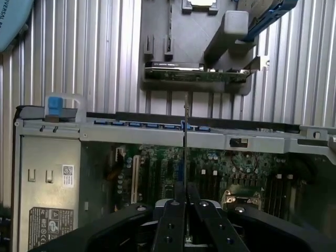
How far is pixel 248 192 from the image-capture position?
1.248 feet

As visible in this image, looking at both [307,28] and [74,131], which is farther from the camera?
[307,28]

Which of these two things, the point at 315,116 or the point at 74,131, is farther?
the point at 315,116

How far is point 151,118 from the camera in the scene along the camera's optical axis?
37.5cm

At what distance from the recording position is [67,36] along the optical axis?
382 millimetres

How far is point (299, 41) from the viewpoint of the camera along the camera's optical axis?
0.387 m

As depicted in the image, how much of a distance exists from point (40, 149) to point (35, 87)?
21.7 cm

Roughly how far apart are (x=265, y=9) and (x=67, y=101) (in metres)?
0.292

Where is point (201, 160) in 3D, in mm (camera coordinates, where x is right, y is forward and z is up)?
(62, 378, -58)

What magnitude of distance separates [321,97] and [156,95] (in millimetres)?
317

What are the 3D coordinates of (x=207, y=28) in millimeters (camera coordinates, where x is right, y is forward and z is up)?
(74, 375, 182)

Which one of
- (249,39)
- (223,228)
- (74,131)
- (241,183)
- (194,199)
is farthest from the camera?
(241,183)

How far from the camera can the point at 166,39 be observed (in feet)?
1.193

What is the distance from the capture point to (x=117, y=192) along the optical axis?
0.376 meters

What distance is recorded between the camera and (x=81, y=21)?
14.97 inches

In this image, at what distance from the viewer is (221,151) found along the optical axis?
0.375m

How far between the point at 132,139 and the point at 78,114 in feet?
0.263
